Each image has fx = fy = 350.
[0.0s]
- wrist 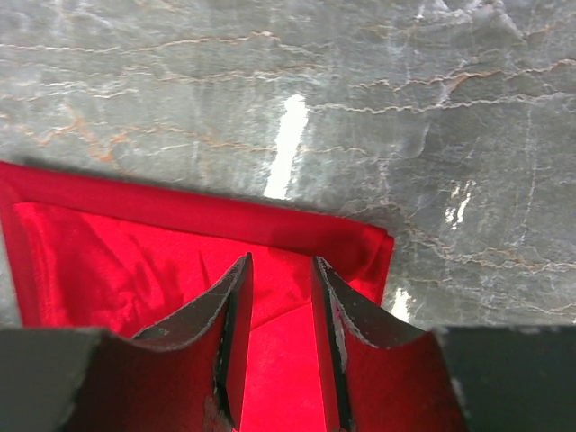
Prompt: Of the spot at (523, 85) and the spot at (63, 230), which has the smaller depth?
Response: the spot at (523, 85)

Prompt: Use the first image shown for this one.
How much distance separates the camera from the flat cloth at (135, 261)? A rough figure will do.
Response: 21 centimeters

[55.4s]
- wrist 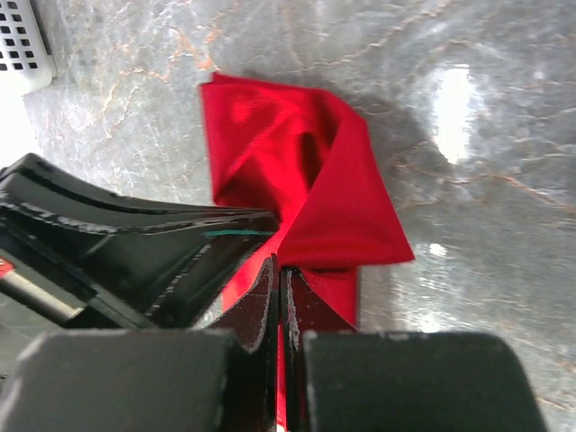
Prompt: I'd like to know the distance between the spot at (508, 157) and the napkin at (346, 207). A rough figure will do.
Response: 5 centimeters

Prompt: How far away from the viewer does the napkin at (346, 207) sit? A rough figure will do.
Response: 13 centimeters

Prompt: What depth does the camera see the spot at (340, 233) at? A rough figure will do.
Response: 13 centimeters

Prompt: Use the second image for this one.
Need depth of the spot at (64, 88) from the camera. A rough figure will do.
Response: 37 centimeters

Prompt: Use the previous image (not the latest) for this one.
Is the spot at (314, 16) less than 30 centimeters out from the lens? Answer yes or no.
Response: yes

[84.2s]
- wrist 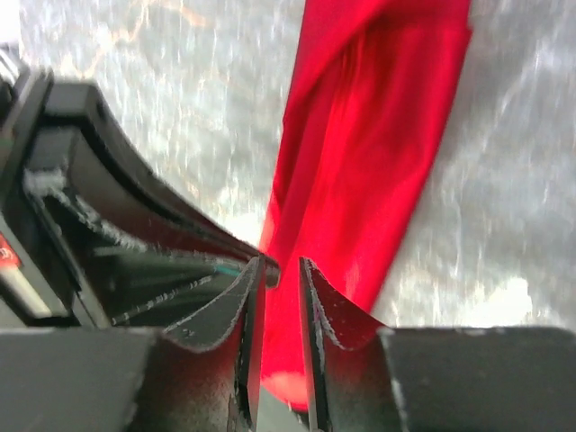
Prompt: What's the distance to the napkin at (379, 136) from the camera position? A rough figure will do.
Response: 17 centimeters

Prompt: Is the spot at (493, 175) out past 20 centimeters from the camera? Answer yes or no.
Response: no

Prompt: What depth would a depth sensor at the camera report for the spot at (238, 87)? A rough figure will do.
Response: 23 centimeters

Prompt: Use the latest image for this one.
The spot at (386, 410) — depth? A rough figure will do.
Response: 5 centimeters

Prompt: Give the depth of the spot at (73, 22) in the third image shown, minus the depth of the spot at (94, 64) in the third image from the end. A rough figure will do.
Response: 18 centimeters

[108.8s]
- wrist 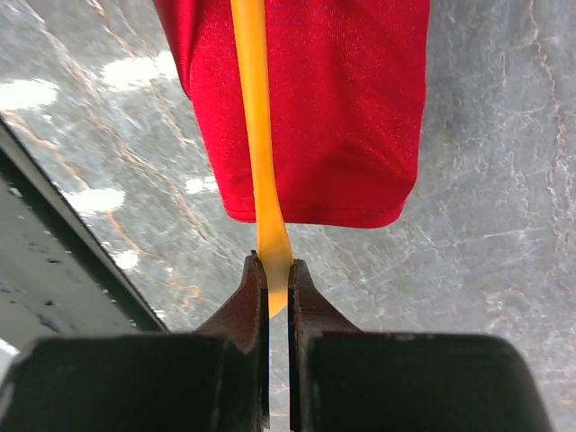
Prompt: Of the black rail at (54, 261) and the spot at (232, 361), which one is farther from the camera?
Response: the black rail at (54, 261)

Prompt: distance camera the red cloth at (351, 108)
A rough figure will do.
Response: 13 centimeters

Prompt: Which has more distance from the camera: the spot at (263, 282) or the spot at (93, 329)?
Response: the spot at (93, 329)

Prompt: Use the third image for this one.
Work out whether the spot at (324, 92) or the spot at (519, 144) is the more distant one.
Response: the spot at (324, 92)

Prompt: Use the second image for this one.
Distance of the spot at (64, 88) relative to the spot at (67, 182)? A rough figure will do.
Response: 29 centimeters

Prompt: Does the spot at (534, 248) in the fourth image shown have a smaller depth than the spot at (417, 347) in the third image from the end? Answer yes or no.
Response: no

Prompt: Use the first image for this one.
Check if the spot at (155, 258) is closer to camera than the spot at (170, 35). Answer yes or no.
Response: no

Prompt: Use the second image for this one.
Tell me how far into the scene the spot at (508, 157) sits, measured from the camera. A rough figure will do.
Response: 11 centimeters

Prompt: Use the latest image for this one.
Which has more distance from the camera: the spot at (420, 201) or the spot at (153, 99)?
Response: the spot at (420, 201)

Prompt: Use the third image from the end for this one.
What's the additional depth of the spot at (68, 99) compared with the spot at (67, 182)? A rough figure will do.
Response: 22 centimeters

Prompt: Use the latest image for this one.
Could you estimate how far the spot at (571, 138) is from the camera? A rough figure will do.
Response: 16 centimeters

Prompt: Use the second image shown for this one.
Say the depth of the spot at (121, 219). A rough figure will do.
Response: 15 centimeters

